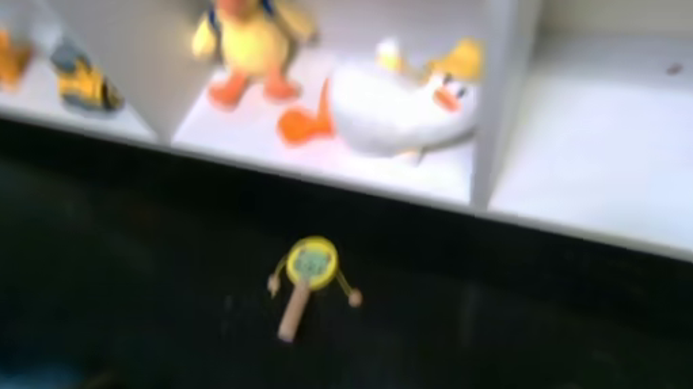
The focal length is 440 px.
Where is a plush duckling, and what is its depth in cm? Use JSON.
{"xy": [400, 109], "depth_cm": 32.2}
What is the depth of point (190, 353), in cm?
42.8
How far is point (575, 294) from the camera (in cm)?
36.7
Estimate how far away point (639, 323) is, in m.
0.35
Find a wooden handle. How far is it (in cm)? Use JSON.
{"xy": [300, 296], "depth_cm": 41.4}
